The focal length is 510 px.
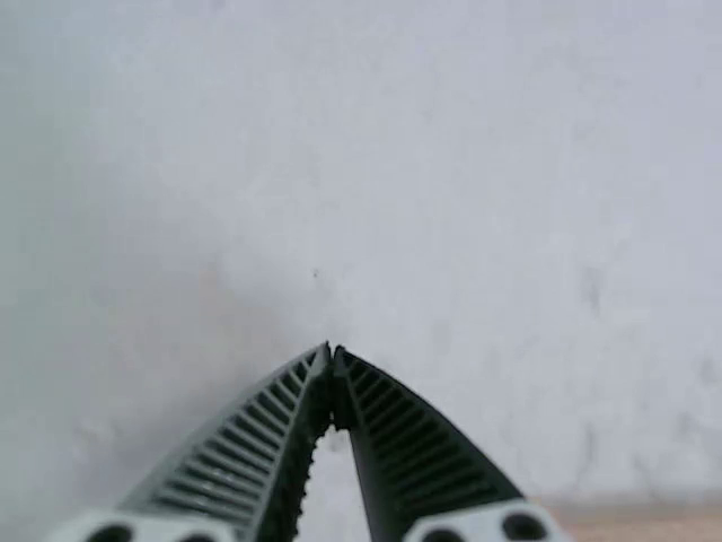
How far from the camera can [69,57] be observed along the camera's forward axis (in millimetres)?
131

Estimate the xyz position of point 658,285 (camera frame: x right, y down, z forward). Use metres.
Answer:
(0.088, 0.006, 0.146)

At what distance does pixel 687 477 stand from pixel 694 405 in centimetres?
2.0

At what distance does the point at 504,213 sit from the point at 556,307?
0.03 m

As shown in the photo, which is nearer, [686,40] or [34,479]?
[34,479]

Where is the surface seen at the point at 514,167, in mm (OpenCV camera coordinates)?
(46, -27, 144)

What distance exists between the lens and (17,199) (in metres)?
0.13

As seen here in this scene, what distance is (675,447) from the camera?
0.473ft

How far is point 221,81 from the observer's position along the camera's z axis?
13.5 cm

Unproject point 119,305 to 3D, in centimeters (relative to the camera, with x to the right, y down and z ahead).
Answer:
(-5.7, 1.0, 12.8)

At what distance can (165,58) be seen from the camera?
0.13m

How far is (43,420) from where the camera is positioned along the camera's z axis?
0.12 metres

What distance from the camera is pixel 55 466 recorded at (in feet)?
0.41

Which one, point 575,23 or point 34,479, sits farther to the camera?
point 575,23

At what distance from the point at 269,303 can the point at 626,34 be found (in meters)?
0.13

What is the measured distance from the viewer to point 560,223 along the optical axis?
14.4 cm

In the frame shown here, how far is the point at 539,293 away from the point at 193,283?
9.3 cm

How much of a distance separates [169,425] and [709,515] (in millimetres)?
149

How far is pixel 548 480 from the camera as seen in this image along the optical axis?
13.9 centimetres

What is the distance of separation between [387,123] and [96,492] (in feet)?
0.39
